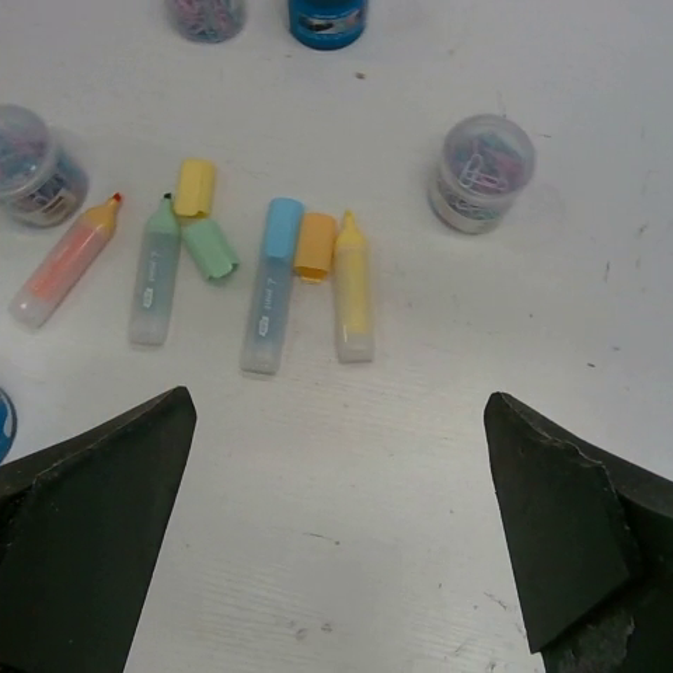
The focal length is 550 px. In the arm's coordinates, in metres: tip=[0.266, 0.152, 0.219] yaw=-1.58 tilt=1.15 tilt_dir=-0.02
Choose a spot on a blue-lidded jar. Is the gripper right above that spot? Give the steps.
Blue-lidded jar: pixel (324, 24)
Going straight down, the gripper lands at: (343, 455)
Error right in the image ≈ -0.019 m
Error up in the image ≈ 0.297 m
Image right, in the arm's axes = (cos(yaw), sin(yaw)) = (cos(-1.58), sin(-1.58)) = (-0.009, -1.000)
Image up, in the arm's axes = (-sin(yaw), cos(yaw)) = (1.000, -0.009)
Move = error right × image right + error up × image up = -0.019 × (-0.009, -1.000) + 0.297 × (1.000, -0.009) = (0.297, 0.016) m
Target = tip + move = (0.266, 0.152) + (0.297, 0.016) = (0.563, 0.168) m
Distance to move = √(0.297² + 0.016²) = 0.297 m
Lined up (within 0.02 m)? 0.297 ≥ 0.02, so no
